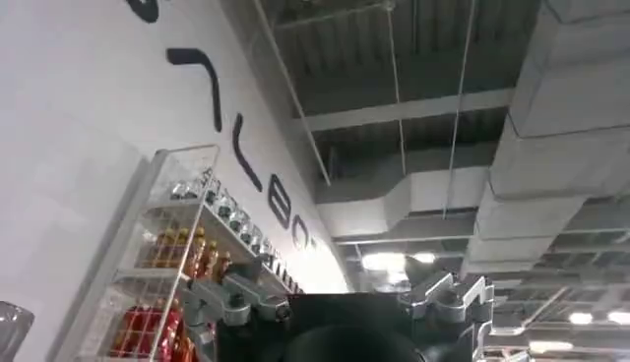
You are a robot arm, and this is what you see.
**What's the depth of the spot at pixel <70, 228> in this frame? Report lengths in cm. Digits only.**
98.1

**What's the distance to the spot at pixel <65, 249> from the camera position? Report lengths in cm. Digits only.**
96.0

**Compute the depth of the spot at pixel <95, 151> in camera coordinates. Report lengths in cm. Digits only.**
108.5

**Tell me how far it is between the spot at pixel <82, 76> and the spot at pixel <65, 249>. Report lengths in cm. Digits only.**
56.7

